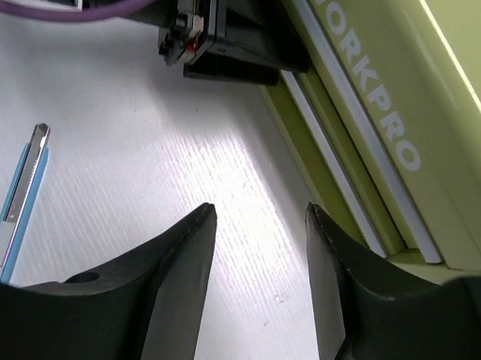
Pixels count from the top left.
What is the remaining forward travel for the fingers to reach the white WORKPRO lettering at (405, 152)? 52 mm
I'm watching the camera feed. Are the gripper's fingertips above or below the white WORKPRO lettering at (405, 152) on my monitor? below
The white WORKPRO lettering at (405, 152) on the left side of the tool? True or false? false
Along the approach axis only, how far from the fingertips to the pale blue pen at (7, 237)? 54 mm
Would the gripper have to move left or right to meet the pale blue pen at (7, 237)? left
